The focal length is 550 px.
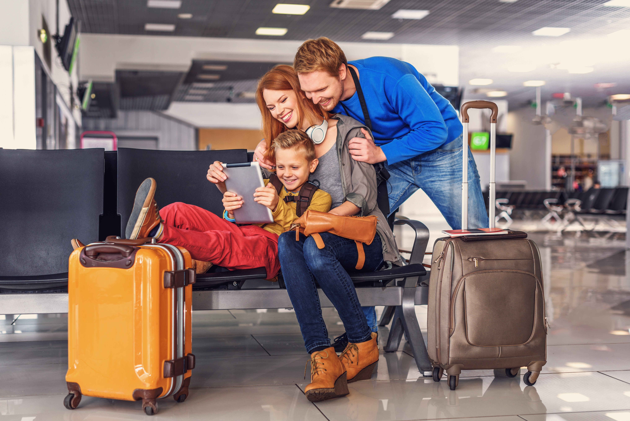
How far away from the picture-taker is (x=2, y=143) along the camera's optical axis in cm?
520

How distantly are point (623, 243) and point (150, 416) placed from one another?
828cm

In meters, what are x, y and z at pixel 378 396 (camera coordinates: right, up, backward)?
(0.21, -0.61, -1.81)

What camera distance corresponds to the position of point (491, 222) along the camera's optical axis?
6.57ft

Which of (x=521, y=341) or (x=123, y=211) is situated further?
(x=123, y=211)

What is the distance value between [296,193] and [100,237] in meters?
0.97

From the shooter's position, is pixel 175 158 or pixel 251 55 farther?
pixel 251 55

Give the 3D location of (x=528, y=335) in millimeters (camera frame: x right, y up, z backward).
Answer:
(724, -425, -1874)

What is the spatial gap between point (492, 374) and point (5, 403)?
5.51 feet

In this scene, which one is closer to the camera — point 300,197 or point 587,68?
point 300,197

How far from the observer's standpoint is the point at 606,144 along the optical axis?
1995 centimetres

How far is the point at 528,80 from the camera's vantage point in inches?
582

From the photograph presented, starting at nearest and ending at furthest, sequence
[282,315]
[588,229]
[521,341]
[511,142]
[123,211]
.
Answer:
[521,341] < [123,211] < [282,315] < [588,229] < [511,142]

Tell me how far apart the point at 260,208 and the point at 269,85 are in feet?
1.50

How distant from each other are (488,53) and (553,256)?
697cm

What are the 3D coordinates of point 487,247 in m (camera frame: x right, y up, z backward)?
(0.58, -0.12, -1.86)

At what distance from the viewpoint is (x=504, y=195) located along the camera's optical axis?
1425 cm

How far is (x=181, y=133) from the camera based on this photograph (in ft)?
61.1

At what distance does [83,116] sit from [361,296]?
697 inches

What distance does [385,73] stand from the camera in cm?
218

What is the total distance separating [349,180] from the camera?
2.06m

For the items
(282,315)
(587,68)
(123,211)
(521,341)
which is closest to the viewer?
(521,341)

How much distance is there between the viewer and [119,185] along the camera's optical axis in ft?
7.79
